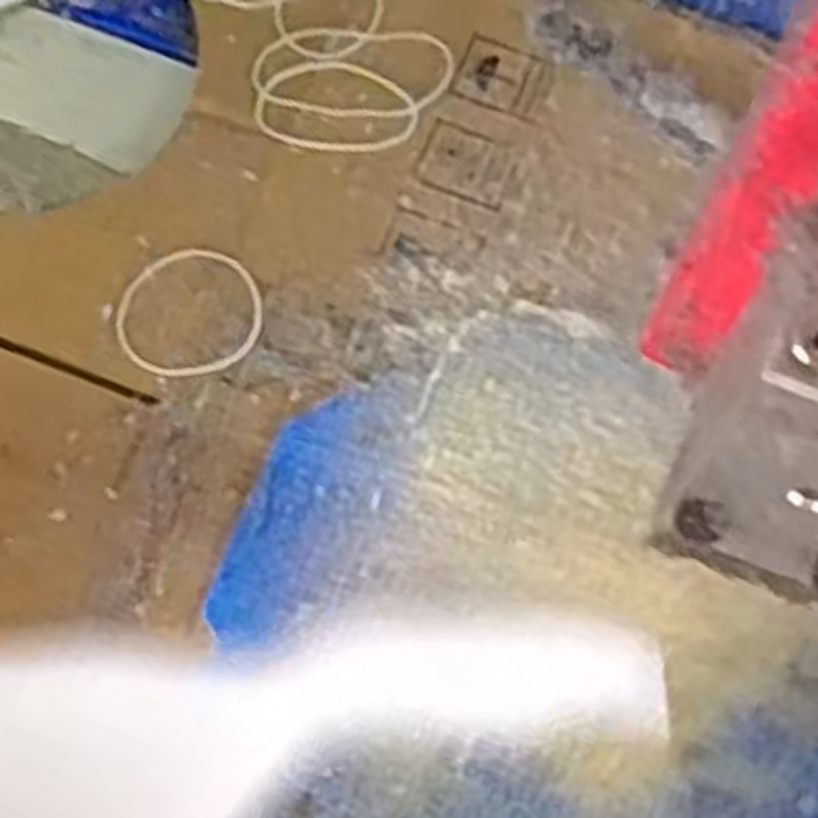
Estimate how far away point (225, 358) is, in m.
0.505
